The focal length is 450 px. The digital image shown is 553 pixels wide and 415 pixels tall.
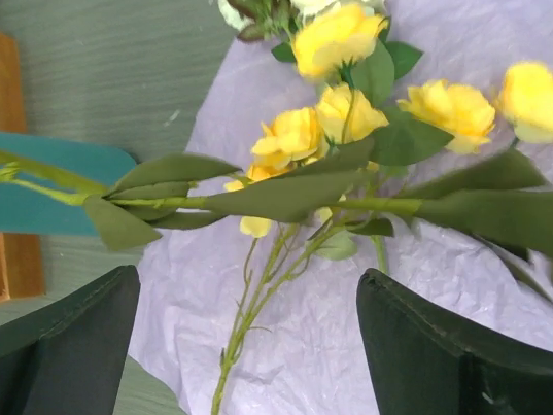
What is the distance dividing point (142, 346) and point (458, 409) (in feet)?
1.425

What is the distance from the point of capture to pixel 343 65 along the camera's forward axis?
0.317 meters

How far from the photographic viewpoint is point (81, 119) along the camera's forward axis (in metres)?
0.521

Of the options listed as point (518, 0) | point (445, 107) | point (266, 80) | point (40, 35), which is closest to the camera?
point (445, 107)

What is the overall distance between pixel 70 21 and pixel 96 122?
0.140 m

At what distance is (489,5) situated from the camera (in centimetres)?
34.3

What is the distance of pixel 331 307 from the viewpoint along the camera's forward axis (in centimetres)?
37.7

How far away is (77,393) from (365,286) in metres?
0.087

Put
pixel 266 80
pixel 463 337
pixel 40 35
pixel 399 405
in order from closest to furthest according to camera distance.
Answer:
pixel 463 337 < pixel 399 405 < pixel 266 80 < pixel 40 35

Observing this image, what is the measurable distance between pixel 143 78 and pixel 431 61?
296 mm

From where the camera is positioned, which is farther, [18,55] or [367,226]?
[18,55]

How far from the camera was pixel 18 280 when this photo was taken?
505 mm

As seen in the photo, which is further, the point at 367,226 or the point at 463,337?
the point at 367,226

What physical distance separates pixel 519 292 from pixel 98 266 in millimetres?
415

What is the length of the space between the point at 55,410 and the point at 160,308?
0.378 m

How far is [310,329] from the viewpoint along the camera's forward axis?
1.257 ft

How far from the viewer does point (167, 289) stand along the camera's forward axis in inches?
17.64

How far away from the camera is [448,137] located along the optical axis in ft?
0.957

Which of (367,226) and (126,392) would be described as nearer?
(367,226)

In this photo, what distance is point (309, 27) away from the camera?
30.7 centimetres

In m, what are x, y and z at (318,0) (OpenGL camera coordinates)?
(0.032, 0.159, -0.350)

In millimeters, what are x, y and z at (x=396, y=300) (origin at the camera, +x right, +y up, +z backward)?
(30, -23, -113)

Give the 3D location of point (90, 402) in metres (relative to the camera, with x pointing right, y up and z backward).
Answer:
(-0.045, -0.047, -0.104)
